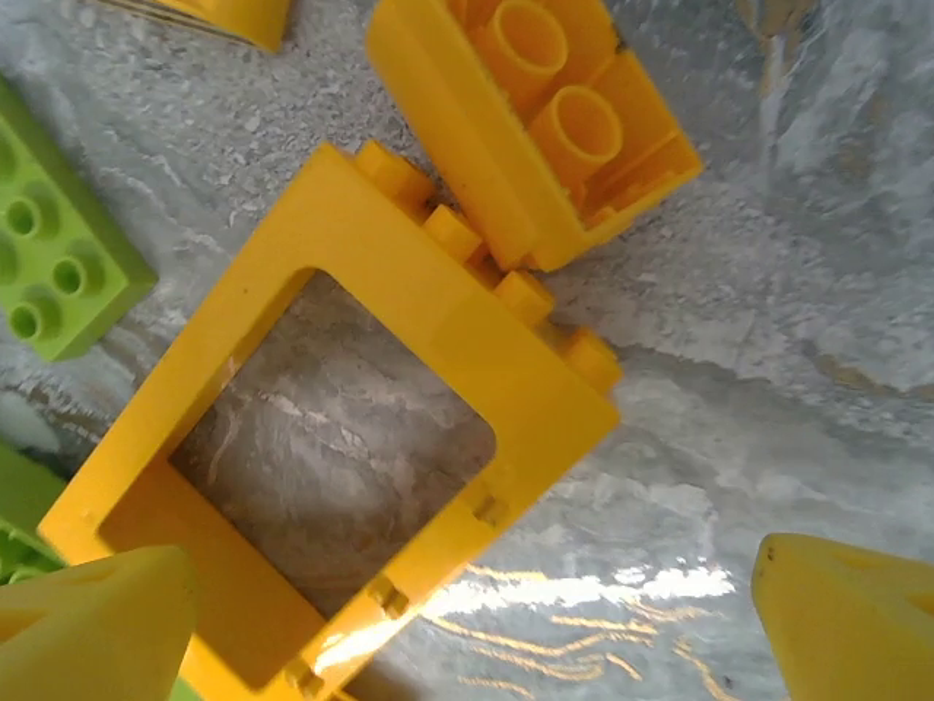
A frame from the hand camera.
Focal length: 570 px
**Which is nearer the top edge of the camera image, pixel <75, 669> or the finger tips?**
the finger tips

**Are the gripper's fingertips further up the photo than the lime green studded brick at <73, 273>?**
no

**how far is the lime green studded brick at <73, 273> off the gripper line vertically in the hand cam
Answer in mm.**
33 up

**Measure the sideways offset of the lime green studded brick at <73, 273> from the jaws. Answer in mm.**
91 left

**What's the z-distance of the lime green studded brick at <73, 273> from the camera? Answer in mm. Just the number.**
128

